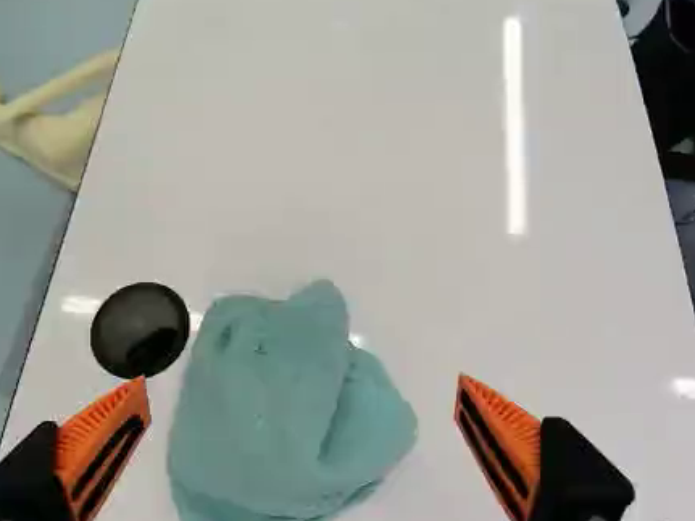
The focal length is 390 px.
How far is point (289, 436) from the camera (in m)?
0.241
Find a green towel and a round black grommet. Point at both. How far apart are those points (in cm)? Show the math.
Green towel: pixel (291, 426), depth: about 24.2 cm
Round black grommet: pixel (141, 326), depth: about 33.5 cm
Offset in the image plane: about 14.4 cm
Depth offset = 33.5 - 24.2 = 9.3 cm
Straight-line distance = sqrt(offset in the image plane^2 + depth offset^2) = sqrt(14.4^2 + 9.3^2) = 17.1 cm
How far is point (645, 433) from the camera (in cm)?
31.4
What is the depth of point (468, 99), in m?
0.422
